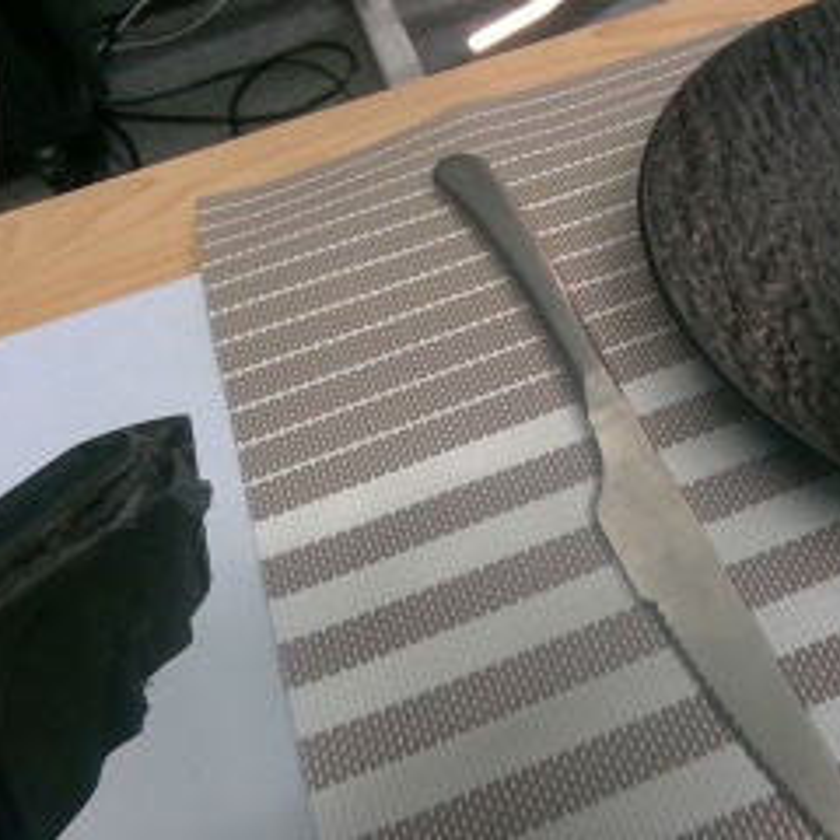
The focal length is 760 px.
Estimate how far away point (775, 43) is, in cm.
24.5
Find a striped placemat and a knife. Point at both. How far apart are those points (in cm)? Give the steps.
Striped placemat: pixel (502, 712), depth ≈ 16.2 cm
Knife: pixel (645, 516), depth ≈ 18.2 cm
Gap in the image plane ≈ 5.2 cm
Depth gap = 18.2 - 16.2 = 2.0 cm
Straight-line distance = sqrt(gap in the image plane^2 + depth gap^2) = sqrt(5.2^2 + 2.0^2) = 5.6 cm
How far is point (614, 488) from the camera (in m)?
0.187
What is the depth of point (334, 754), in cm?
16.1
